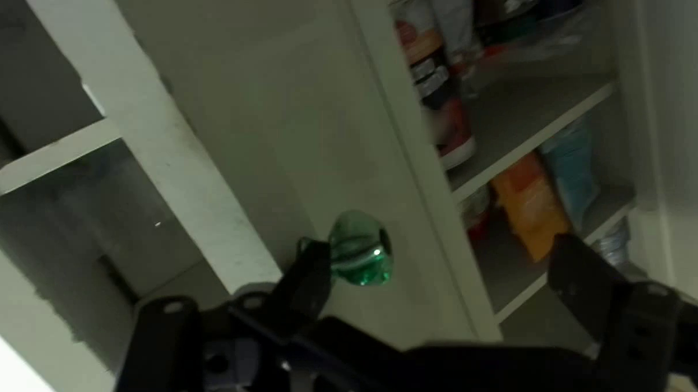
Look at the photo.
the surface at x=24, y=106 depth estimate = 22.2 inches.
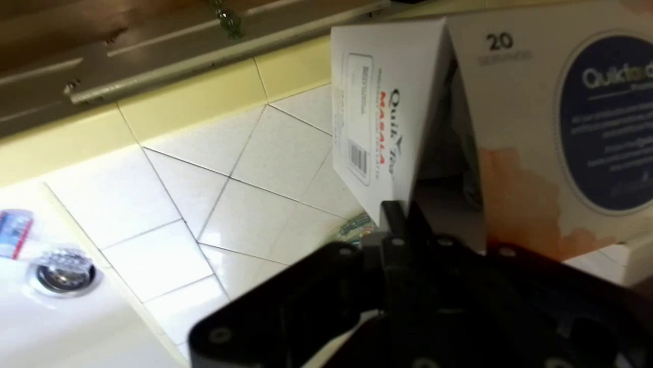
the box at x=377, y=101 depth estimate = 7.2 inches.
